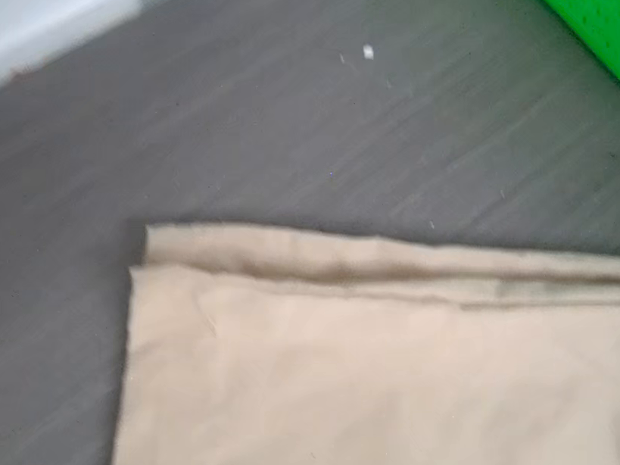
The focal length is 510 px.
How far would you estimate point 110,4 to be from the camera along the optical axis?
355mm

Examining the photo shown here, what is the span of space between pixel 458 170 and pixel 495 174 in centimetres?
2.5

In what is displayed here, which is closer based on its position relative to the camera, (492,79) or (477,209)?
(477,209)

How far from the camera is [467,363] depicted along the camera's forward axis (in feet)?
0.986

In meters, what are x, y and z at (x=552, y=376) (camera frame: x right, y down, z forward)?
(0.138, 0.079, 0.307)

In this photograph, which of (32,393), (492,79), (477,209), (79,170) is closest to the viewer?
(32,393)

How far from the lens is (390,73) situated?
363mm

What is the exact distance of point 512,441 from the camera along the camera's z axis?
0.947ft

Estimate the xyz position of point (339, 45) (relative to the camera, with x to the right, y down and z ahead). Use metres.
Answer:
(0.018, -0.120, 0.364)

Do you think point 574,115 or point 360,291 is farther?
point 574,115

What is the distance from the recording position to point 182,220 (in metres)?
0.301

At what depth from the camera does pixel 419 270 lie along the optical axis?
1.040 feet

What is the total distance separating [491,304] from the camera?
316 millimetres

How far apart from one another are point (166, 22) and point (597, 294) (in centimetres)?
32.0

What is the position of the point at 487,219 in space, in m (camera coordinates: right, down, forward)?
(0.111, -0.006, 0.338)

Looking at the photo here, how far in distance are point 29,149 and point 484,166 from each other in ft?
0.948

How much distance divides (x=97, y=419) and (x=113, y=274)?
0.076 metres

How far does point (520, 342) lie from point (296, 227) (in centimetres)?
14.6

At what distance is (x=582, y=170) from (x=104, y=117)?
31.5cm

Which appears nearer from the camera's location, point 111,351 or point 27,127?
point 111,351

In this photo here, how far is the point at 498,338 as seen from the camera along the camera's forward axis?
1.016 feet

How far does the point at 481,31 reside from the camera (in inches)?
15.30

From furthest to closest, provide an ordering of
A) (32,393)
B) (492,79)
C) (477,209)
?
(492,79), (477,209), (32,393)
